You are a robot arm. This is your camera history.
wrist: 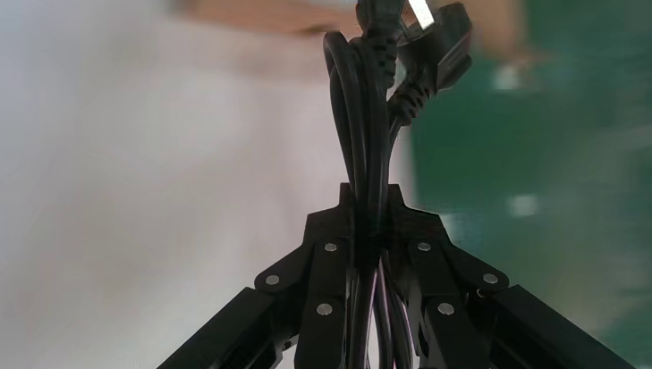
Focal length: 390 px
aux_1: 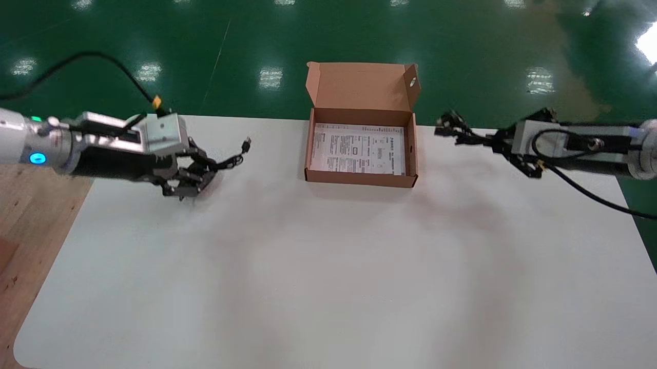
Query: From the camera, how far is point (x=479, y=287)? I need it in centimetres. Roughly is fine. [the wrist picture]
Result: About 9 cm.
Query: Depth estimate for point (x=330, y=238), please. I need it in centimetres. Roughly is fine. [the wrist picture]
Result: About 12 cm.
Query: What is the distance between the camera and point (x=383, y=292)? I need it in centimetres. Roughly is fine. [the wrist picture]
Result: About 13 cm.
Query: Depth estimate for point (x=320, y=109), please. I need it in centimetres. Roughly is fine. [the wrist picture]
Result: About 29 cm.
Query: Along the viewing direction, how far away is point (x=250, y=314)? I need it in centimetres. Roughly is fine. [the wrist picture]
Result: About 9 cm.
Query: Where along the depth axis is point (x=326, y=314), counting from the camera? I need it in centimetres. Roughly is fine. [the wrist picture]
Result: About 8 cm.
